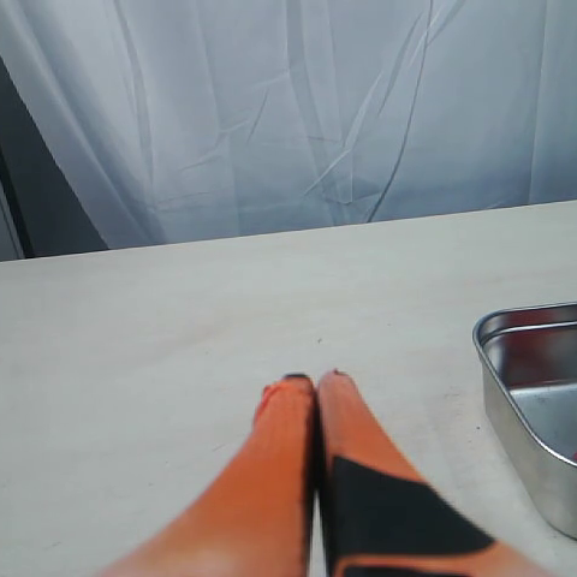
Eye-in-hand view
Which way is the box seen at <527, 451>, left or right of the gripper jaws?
right

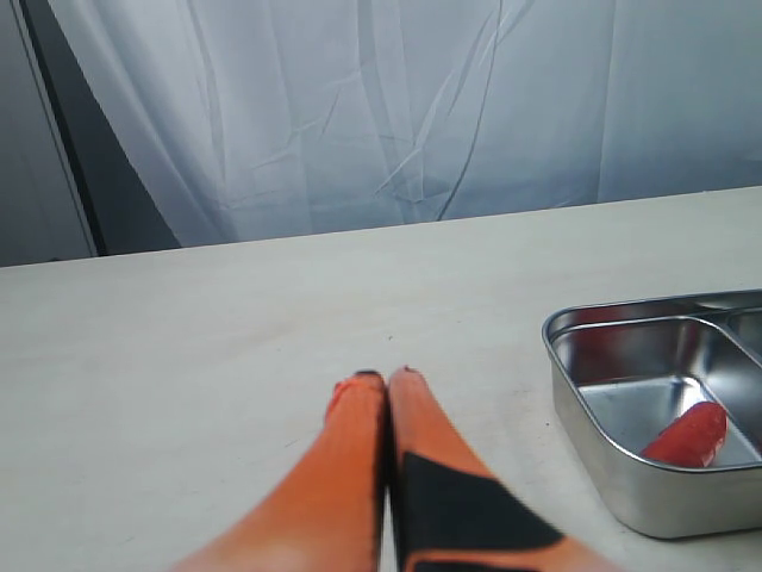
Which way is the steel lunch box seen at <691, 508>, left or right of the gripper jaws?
right

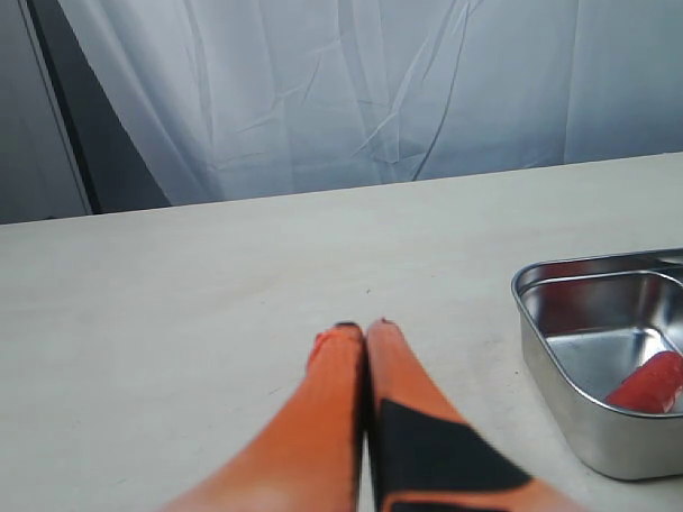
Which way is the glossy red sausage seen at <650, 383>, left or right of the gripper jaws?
right

